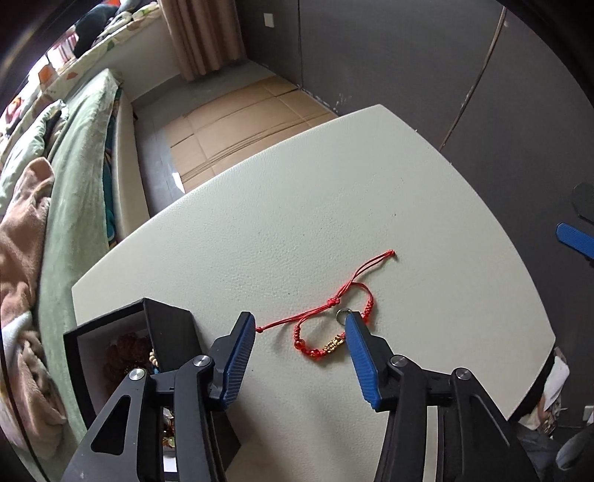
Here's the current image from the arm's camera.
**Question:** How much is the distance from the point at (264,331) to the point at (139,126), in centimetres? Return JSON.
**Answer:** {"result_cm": 145}

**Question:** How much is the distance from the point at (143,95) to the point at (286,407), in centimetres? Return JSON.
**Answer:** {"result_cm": 172}

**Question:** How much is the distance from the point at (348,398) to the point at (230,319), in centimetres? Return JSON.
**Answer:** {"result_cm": 10}

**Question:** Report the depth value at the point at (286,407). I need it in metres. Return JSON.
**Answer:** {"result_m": 0.14}

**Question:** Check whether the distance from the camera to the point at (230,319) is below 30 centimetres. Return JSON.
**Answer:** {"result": true}

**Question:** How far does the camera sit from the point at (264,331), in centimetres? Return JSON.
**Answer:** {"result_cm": 15}

